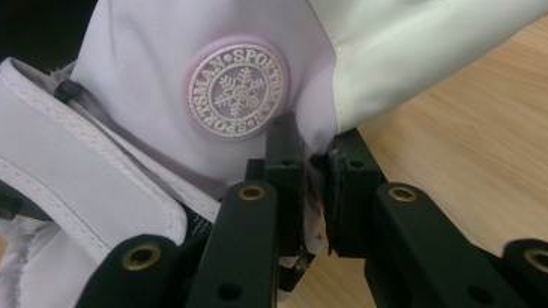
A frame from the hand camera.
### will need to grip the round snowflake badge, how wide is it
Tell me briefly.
Around 28 millimetres, I'd say.

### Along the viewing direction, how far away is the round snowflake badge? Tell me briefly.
Roughly 88 millimetres.

